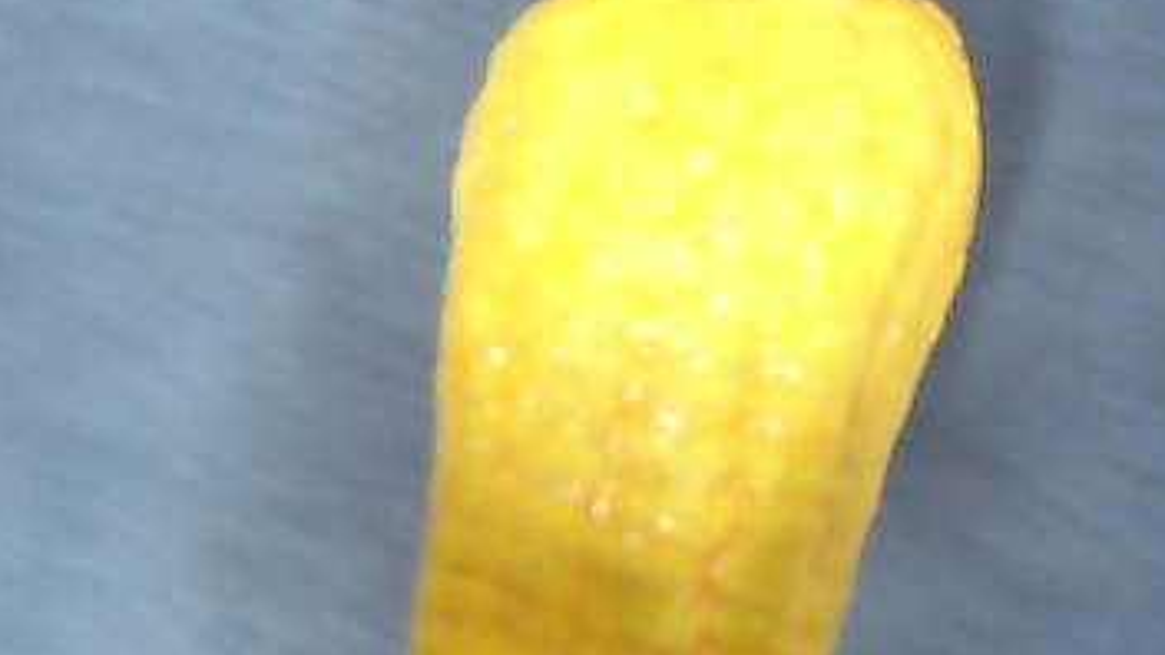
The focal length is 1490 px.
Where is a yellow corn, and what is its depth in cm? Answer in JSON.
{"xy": [719, 160], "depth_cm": 11.2}
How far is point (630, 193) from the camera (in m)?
0.11
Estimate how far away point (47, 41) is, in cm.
15.2
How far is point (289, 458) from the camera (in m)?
0.15
